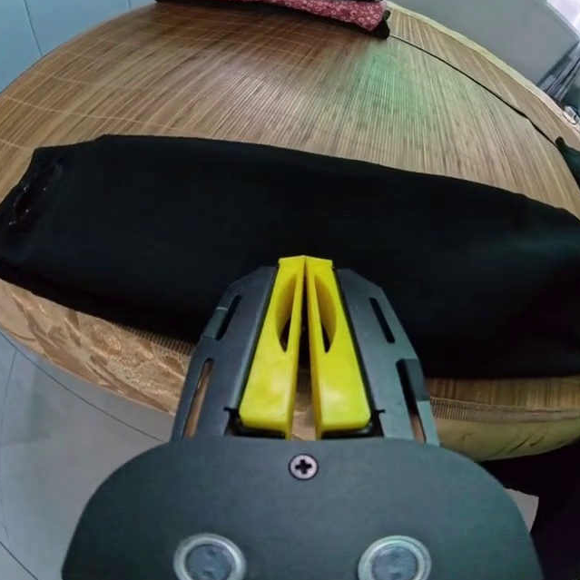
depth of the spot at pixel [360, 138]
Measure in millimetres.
I'd say 235 mm.
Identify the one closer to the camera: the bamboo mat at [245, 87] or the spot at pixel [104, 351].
The nearer one is the spot at pixel [104, 351].
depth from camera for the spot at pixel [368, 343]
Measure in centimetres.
That's 8.1 cm.
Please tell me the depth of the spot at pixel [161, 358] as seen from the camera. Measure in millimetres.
I'd say 152 mm.
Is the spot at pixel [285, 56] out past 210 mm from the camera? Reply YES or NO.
YES
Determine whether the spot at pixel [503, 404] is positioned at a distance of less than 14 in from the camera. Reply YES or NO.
YES
